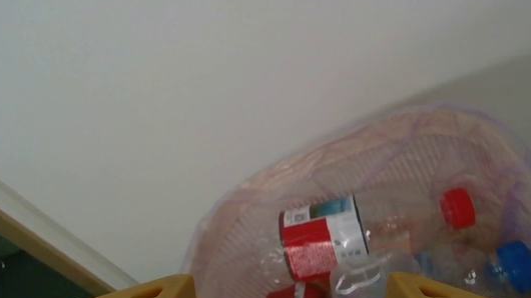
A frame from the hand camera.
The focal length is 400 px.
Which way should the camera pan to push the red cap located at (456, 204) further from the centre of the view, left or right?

Left

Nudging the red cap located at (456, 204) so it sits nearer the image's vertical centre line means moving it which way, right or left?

Left

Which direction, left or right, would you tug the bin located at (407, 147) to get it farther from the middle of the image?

Right

